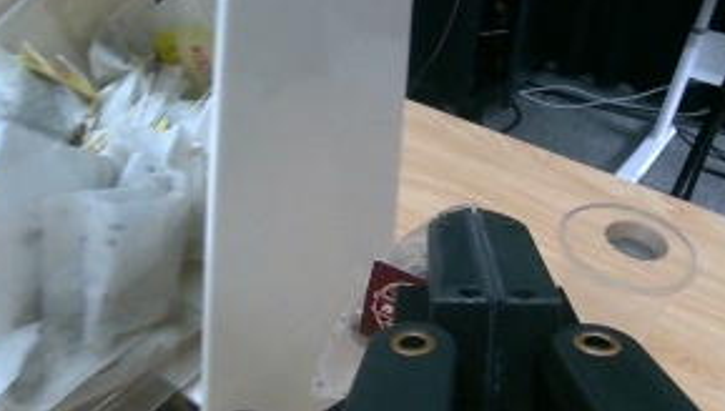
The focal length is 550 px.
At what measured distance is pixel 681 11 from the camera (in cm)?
181.5

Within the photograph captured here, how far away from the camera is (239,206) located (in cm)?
13.3

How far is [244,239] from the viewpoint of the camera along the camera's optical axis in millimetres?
139

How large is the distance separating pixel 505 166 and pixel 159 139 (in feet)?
1.298

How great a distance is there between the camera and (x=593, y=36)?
204.5 cm

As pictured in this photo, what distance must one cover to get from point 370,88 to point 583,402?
11.8cm

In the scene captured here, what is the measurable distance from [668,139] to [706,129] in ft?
2.100

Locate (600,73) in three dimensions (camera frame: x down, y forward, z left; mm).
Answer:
(-521, 2092, -942)

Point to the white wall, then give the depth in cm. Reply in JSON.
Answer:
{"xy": [307, 159], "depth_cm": 14.9}

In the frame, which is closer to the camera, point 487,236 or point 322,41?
point 487,236

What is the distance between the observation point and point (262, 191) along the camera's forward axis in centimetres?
13.8

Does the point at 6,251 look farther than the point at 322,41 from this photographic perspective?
No

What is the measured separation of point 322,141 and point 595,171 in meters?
0.414

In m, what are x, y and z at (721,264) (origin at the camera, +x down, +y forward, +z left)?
(0.045, 0.390, -0.275)

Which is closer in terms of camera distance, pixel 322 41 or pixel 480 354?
pixel 480 354

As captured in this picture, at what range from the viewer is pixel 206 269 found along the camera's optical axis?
0.133 metres

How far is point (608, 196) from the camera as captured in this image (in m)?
0.460

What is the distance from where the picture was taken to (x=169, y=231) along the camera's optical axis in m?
0.131

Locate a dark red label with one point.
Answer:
[390,299]
